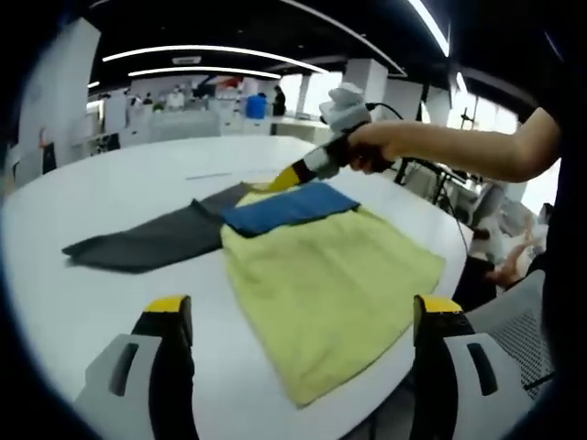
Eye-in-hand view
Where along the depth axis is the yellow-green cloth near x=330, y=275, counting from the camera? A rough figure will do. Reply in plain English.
Approximately 25 cm.
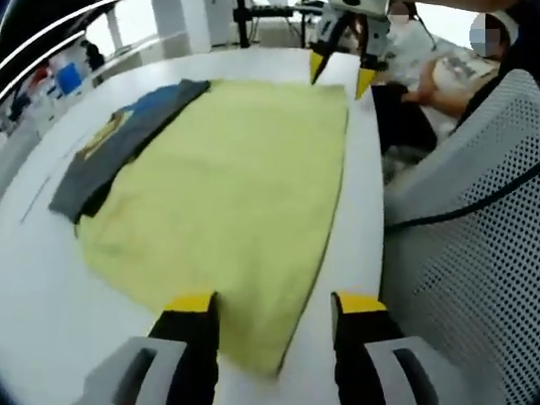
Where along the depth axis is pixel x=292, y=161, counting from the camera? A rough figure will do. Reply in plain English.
Approximately 19 cm.
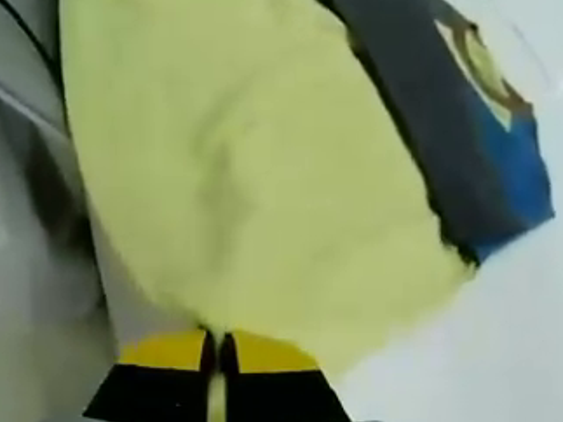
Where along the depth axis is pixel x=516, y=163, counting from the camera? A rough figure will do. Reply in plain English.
Approximately 31 cm.
